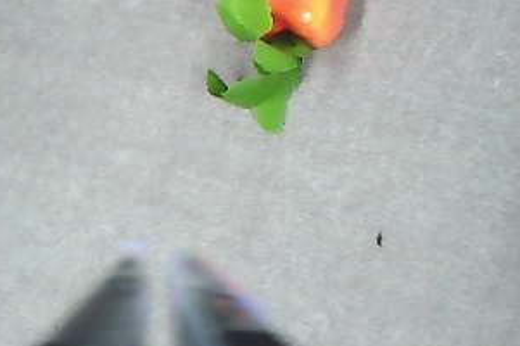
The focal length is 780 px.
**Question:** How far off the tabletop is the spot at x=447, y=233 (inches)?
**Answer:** 0.0

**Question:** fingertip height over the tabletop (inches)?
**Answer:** 8.6

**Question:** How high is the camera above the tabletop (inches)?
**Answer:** 13.7

